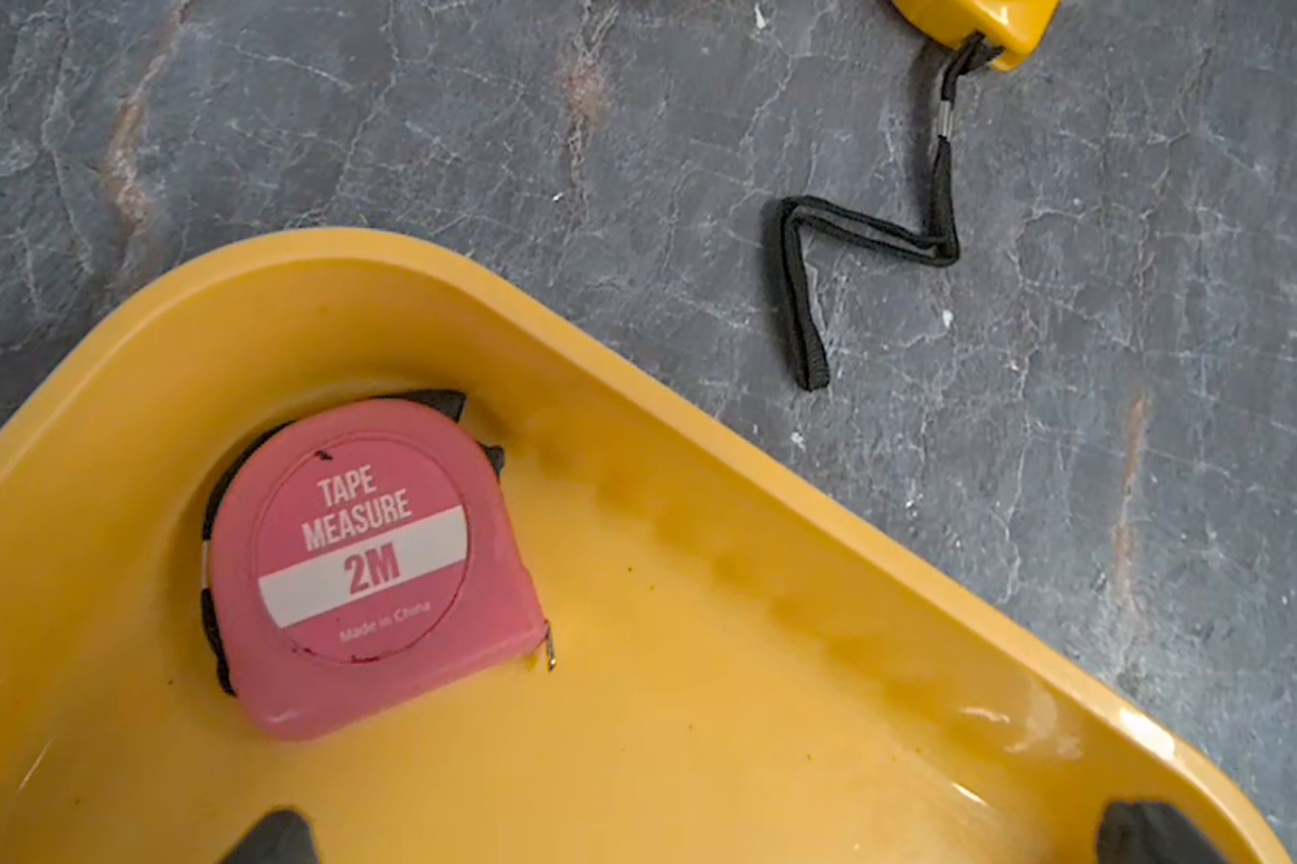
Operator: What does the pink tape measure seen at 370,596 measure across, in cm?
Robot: around 6.0 cm
